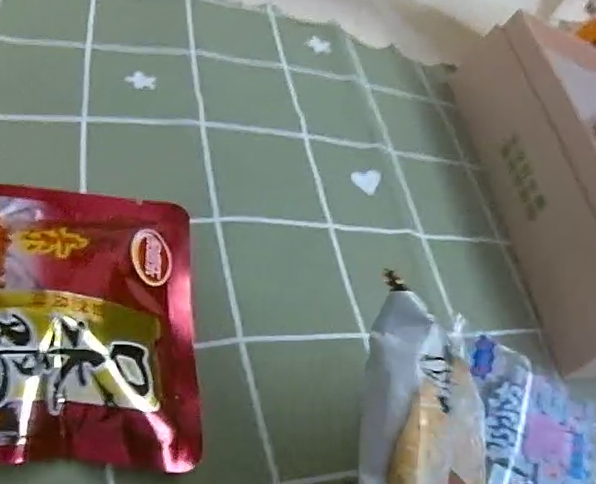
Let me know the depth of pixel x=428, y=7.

35.8 centimetres

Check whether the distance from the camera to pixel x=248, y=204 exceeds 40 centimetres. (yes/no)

No

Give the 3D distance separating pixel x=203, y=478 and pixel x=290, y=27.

24.5 centimetres

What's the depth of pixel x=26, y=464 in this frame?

15.3 centimetres

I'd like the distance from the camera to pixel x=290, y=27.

33.0 centimetres

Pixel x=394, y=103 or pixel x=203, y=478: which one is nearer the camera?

Pixel x=203, y=478

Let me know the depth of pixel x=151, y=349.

17.6 centimetres

